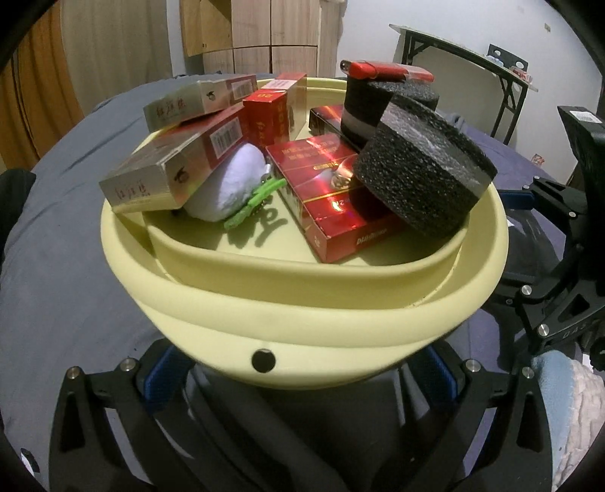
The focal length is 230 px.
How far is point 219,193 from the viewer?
0.122 meters

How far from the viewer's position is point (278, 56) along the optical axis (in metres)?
1.225

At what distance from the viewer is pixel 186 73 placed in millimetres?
1425

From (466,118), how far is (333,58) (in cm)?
115.8

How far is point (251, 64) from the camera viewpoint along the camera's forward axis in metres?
1.306

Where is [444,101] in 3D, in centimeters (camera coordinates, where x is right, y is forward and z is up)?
(114.6, 129.6, 114.9)

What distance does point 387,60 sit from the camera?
1.265m

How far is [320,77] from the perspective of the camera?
1323mm

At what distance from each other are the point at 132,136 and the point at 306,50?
150.8 centimetres

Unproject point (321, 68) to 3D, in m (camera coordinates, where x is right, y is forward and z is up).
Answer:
(0.157, 1.274, 1.255)

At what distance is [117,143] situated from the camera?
225mm

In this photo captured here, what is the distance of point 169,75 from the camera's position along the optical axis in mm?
1254

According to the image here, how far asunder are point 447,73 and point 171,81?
73.14 inches

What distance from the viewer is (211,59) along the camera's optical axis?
1318 millimetres

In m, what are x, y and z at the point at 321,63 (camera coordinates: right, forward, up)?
(0.160, 1.252, 1.293)
